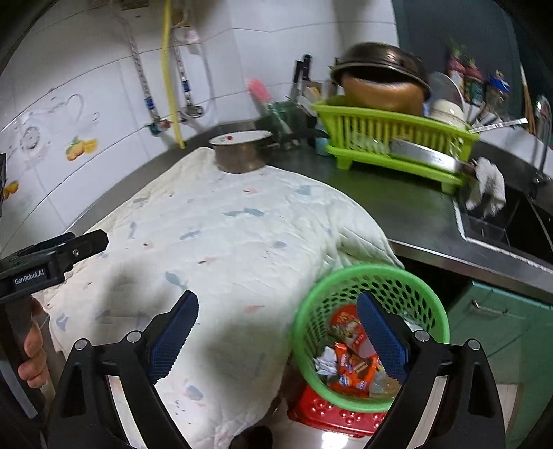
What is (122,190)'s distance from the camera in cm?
47.3

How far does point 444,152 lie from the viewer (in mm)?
339

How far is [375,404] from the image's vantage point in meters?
0.197

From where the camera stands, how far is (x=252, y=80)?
0.555 m

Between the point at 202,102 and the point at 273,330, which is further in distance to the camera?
the point at 202,102

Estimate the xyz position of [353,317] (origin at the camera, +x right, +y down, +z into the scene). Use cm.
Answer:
(15.0, 15.9, 36.8)

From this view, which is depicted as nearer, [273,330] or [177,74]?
[273,330]

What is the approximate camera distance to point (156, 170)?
0.549 m

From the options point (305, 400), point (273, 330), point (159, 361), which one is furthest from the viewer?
point (305, 400)

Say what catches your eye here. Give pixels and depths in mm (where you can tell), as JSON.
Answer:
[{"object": "green mesh basket", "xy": [370, 276]}, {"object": "red snack cup", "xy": [349, 328], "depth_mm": 352}, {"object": "red stool", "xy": [321, 411], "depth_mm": 370}]

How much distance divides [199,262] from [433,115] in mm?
602

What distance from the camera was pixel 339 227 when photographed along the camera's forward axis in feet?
1.223

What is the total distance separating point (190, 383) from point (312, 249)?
268mm

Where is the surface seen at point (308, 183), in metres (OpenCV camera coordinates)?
(0.078, -0.122, 0.489)

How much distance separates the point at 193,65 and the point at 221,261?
67.7 centimetres

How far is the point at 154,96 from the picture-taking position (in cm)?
46.3

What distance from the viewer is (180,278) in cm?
33.0

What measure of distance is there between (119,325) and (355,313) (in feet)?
1.447
